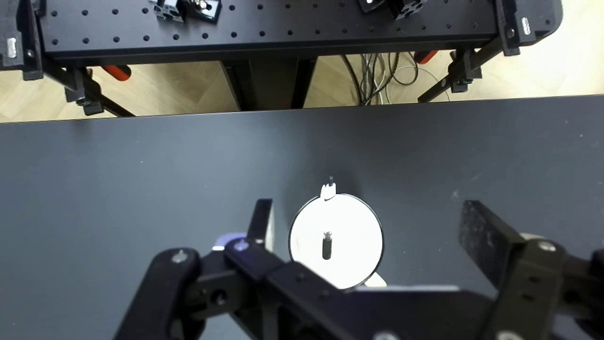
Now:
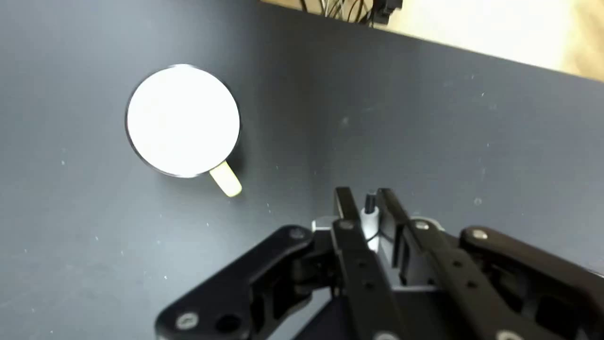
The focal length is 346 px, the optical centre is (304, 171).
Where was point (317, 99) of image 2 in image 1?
[424, 180]
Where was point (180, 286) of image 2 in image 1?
out of view
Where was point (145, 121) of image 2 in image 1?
[304, 251]
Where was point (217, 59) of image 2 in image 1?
[330, 167]
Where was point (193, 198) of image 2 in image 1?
hidden
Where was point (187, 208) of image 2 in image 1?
hidden
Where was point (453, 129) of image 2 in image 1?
[561, 176]
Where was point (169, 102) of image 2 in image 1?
[319, 229]
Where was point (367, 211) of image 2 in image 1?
on the gripper
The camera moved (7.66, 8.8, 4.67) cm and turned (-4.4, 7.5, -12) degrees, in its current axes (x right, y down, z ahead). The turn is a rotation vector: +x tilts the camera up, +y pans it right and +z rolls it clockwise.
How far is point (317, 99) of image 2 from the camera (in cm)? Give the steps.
Same point in image 1: (424, 180)
Lens distortion: small
Without the rotation = (424, 180) rotated by (4.4, -7.5, 12) degrees = (374, 173)
Disparity in y = 173 - 99 = 74 px
Pixels from centre = 173 - 171 = 2 px
Depth = (focal length * move down - pixels from centre * move ahead) / disparity = (346 * 8.8 - 2 * 4.67) / 74 = (3044.8 - 9.34) / 74 = 3035.46 / 74 = 41.0 cm
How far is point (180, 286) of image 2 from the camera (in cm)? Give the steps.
Same point in image 1: out of view, so can't triangulate
Estimated depth ~ 38.0 cm
